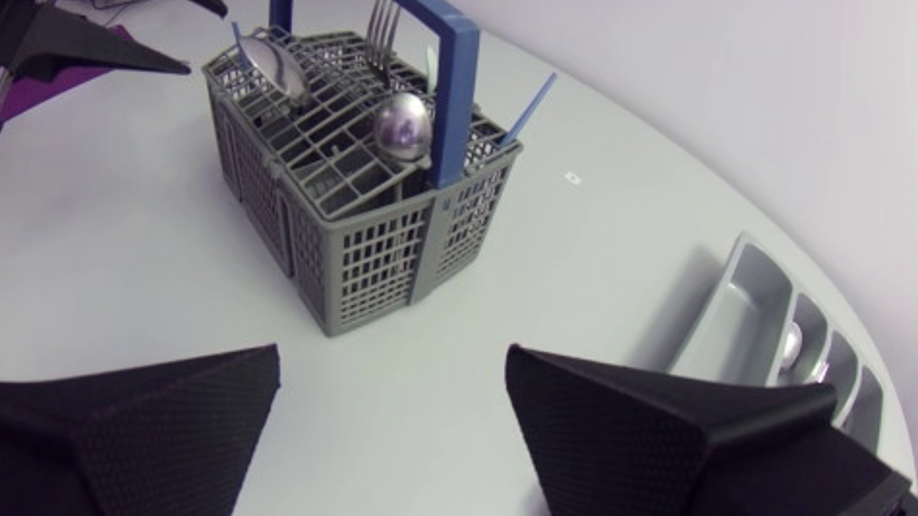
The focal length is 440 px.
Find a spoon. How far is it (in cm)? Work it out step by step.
Location: (402, 116)
Opposite edges: (402, 91), (402, 163)
Size in the image = 163 − 91 = 72 px
Real size ≈ 3.5 cm
Depth = focal length × real size ÷ size in the image = 440 × 3.5 ÷ 72 = 21.4 cm
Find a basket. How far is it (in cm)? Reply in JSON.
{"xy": [368, 178], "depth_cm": 22.2}
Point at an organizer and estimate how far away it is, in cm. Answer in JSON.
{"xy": [762, 335], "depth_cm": 31.2}
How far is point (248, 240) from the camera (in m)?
0.353
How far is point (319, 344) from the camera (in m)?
0.297
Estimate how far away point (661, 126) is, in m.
0.593
